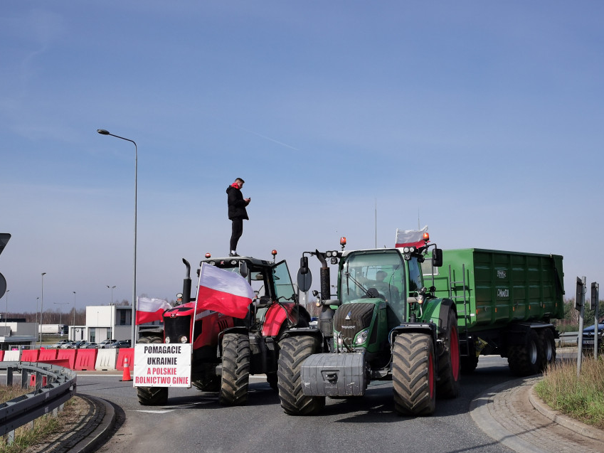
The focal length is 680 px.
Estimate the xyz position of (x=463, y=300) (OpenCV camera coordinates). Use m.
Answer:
(3.55, 1.63, 14.92)

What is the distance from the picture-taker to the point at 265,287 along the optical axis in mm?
14636

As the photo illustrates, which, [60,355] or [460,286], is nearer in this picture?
[460,286]

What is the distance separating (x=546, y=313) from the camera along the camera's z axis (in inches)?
746

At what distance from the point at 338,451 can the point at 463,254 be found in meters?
8.00

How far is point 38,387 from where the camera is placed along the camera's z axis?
14142 millimetres

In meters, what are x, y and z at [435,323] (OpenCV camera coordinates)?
(2.36, 1.72, 12.04)

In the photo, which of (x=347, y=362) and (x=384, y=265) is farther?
(x=384, y=265)

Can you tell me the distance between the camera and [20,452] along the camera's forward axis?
25.6ft

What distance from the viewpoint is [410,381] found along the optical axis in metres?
10.3

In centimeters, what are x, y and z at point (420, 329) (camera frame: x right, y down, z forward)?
(190, 166, 1090)

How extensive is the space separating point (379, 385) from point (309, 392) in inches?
243

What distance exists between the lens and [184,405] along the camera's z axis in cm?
1337

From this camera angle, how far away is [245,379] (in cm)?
1237

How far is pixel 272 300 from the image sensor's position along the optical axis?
14365 millimetres

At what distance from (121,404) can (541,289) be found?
11.5 metres

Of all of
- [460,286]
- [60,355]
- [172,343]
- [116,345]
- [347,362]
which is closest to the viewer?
[347,362]

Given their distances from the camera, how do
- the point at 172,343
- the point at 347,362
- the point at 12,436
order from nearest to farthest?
1. the point at 12,436
2. the point at 347,362
3. the point at 172,343

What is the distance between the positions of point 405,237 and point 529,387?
14.7 feet

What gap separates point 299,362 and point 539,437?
3.92m

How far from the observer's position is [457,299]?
1510cm

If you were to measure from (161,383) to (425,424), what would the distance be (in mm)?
5049
